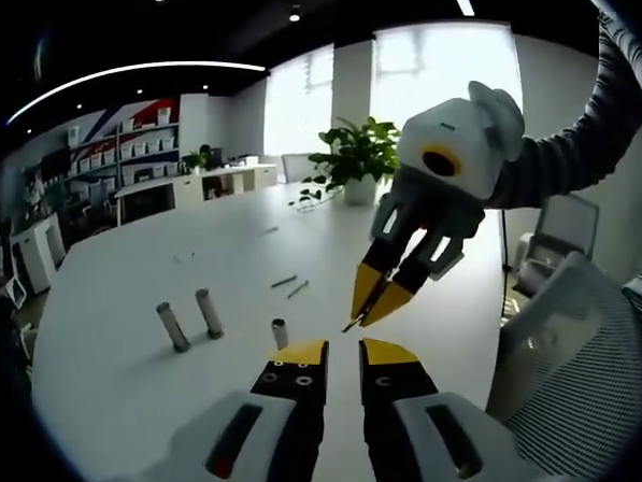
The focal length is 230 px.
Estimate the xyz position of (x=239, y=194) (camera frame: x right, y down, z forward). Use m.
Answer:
(-0.431, -0.243, 1.128)

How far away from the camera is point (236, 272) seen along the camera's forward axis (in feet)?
1.334

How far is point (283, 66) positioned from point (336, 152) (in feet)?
12.793

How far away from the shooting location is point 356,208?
0.844 metres

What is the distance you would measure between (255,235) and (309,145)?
319.7 centimetres

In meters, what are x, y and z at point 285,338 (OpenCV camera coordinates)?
(-0.036, 0.095, 0.207)

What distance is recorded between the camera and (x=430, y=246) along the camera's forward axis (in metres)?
0.155

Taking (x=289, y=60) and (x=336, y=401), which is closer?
(x=336, y=401)

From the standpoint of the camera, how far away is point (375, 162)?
792mm

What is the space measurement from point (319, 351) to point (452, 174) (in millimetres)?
123

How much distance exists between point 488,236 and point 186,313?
0.809 m

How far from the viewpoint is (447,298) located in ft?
1.060

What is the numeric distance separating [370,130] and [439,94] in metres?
1.945

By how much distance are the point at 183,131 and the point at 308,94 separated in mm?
2959

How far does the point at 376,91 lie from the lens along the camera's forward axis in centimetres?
235.3

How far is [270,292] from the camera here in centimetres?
35.6

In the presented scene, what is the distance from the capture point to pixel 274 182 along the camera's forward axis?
10.903 ft

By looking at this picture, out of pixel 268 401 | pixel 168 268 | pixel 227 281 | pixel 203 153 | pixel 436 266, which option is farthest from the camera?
pixel 203 153

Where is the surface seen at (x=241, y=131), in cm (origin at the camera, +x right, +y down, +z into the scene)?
(-186.0, -247.5, 457.8)

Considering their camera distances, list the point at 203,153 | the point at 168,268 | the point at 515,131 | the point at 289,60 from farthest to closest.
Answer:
1. the point at 289,60
2. the point at 203,153
3. the point at 168,268
4. the point at 515,131

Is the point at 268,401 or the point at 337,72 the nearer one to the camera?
the point at 268,401

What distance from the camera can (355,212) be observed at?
0.783 metres

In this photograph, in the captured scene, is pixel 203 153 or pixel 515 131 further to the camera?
pixel 203 153
